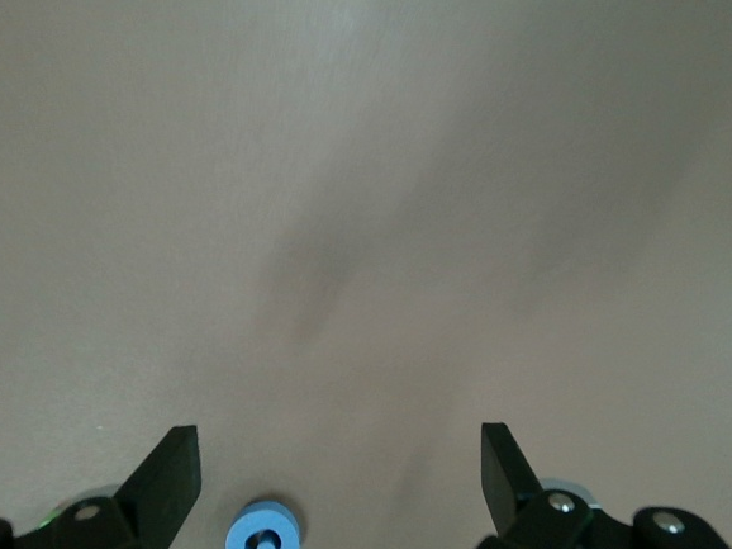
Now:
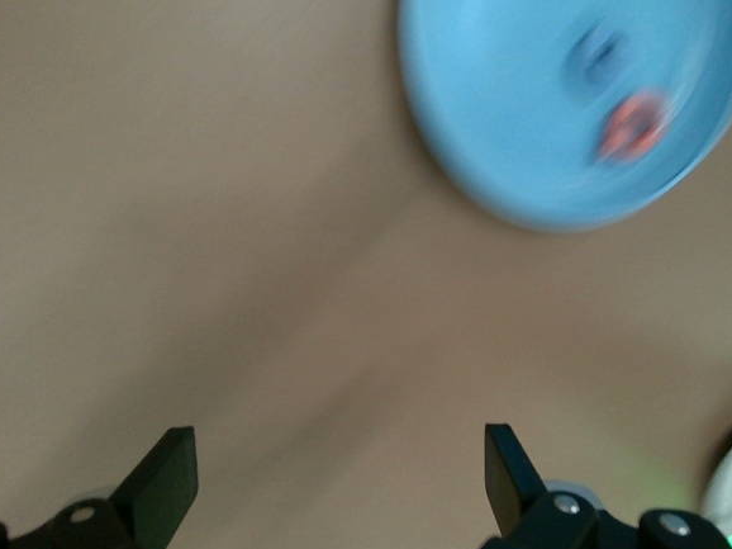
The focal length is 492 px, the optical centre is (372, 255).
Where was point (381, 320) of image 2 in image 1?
[684, 38]
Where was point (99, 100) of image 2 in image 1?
out of view
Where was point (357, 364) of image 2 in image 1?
[672, 98]
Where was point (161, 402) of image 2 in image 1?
[472, 179]
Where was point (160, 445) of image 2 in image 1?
on the gripper
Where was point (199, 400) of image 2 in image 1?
[511, 170]
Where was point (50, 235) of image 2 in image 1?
[330, 1]
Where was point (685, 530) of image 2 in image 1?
on the gripper
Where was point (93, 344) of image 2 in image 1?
[391, 118]
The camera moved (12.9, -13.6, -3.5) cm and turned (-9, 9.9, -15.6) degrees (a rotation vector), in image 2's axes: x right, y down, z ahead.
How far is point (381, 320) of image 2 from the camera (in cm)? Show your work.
In image 1: (684, 38)
Lens distortion: small
Without the rotation = (684, 38) rotated by (9, -9.9, 15.6) degrees = (646, 48)
Parallax in y = 48 - 320 = -272 px
Pixels from centre = 48 - 255 = -207 px
Depth = (focal length × move down - pixels from centre × move ahead) / parallax = (492 × (-13.6) - (-207) × (-3.5)) / (-272) = (-6691.2 - 724.5) / (-272) = -7415.7 / (-272) = 27.3 cm
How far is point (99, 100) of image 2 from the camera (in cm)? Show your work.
In image 1: out of view, so can't triangulate
Depth by eye ≈ 21.3 cm
